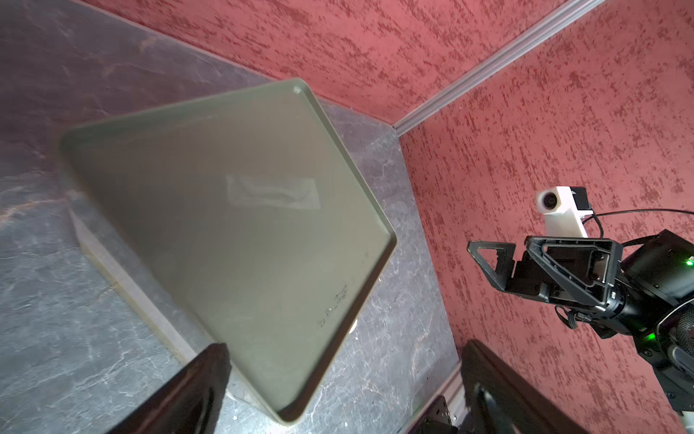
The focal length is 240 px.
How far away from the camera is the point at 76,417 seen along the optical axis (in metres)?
0.227

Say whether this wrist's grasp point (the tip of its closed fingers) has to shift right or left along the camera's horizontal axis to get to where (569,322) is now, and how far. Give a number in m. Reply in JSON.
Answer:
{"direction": "right", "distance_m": 0.292}

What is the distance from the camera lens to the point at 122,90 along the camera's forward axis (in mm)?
326

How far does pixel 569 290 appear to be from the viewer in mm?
248

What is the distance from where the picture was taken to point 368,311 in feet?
1.709

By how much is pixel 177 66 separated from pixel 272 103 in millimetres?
287

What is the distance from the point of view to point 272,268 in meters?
0.179

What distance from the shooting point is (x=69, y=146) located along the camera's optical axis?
0.118 metres

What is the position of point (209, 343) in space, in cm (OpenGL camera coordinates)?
(-7.6, -6.8, -13.7)

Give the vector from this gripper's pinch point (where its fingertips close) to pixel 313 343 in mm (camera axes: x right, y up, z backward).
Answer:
(-23, -40, -88)

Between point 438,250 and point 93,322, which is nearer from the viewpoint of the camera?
point 93,322

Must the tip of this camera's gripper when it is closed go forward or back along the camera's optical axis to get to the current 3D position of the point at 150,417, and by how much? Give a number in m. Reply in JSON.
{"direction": "back", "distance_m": 0.036}

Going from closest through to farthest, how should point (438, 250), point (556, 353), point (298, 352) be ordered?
point (298, 352), point (556, 353), point (438, 250)

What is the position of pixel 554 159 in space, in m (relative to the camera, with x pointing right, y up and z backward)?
(0.524, 0.129, -0.606)

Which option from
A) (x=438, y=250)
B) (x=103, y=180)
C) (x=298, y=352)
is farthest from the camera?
(x=438, y=250)

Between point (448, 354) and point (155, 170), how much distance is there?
77.7cm

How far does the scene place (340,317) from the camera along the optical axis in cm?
20.8

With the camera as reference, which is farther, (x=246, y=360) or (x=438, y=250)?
(x=438, y=250)

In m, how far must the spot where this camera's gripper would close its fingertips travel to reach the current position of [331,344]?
0.107

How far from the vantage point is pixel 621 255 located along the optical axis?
243 mm

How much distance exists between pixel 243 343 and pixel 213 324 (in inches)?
0.88

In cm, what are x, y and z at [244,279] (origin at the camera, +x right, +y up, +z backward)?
(-6.7, -4.0, -16.3)

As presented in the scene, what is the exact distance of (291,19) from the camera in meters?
0.438

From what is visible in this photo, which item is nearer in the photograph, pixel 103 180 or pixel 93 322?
pixel 103 180

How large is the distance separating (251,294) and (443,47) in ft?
2.237

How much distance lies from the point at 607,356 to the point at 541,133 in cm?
50.8

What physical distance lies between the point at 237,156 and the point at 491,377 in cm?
18.9
